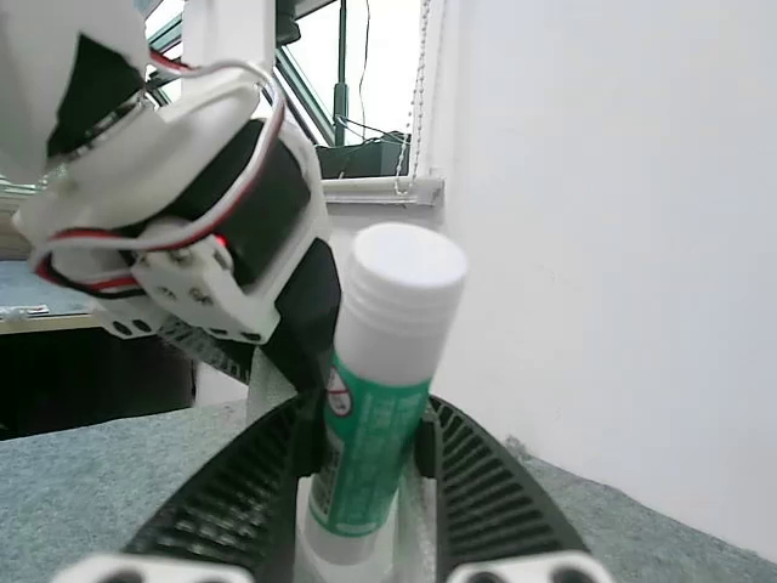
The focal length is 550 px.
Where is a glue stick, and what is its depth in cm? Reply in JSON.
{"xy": [390, 328], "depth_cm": 10.2}
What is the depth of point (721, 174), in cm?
40.6
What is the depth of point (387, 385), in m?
0.108
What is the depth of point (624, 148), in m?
0.462
